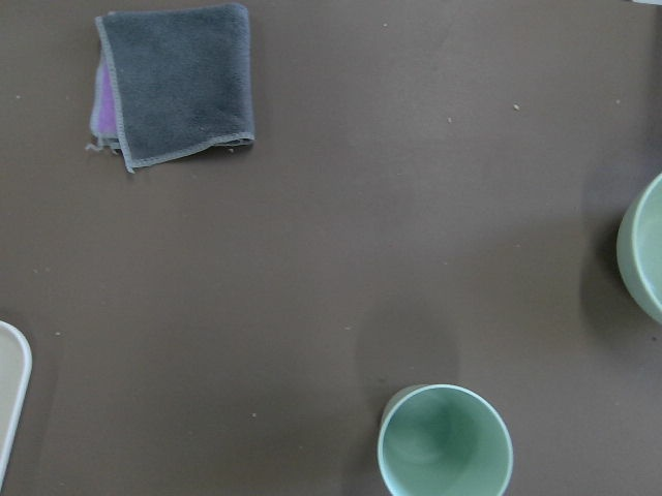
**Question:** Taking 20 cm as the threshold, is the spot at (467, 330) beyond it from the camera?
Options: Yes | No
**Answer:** Yes

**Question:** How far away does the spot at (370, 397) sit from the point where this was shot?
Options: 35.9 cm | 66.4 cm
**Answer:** 35.9 cm

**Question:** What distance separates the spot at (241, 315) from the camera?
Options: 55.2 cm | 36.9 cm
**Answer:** 36.9 cm

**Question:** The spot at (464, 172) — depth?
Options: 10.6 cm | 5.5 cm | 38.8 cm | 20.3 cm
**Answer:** 38.8 cm

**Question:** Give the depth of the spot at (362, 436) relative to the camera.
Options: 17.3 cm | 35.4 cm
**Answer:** 35.4 cm

